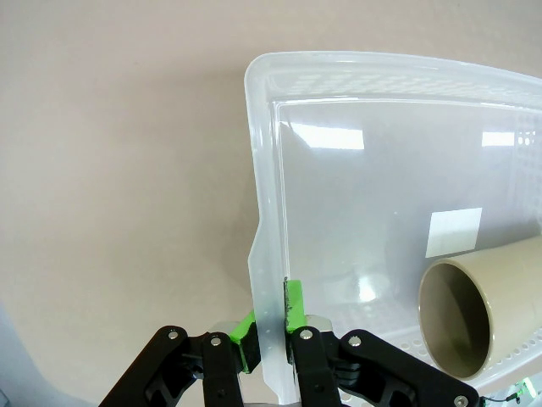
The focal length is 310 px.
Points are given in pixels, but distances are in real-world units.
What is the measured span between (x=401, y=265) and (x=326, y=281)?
0.057 m

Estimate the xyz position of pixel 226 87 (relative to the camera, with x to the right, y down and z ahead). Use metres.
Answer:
(-0.029, -0.079, 0.190)

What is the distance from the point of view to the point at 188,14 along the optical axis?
0.561 feet

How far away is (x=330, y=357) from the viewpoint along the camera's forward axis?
0.096 meters

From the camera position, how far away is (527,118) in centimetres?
17.1

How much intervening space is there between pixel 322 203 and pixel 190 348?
0.398 feet

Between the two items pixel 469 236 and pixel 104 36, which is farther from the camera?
pixel 469 236

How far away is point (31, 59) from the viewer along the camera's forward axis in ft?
0.586

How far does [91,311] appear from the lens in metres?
0.261

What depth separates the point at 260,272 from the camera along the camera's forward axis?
0.389 feet

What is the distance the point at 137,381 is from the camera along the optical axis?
0.076m

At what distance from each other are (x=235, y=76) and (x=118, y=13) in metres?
0.103

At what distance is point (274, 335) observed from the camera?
0.397 ft

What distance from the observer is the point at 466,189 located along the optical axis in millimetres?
189

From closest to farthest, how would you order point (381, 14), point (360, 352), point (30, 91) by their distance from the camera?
point (360, 352) → point (381, 14) → point (30, 91)

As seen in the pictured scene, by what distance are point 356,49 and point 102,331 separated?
340mm

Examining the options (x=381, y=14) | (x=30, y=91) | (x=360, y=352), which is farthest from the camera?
(x=30, y=91)

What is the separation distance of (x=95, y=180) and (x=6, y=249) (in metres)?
0.170

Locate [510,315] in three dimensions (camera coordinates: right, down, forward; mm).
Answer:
(139, 63, 132)

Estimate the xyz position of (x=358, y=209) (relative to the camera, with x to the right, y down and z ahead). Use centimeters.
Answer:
(5.7, 0.1, 19.4)

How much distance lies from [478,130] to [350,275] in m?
0.139

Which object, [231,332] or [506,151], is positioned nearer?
[231,332]

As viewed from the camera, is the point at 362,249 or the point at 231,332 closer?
the point at 231,332
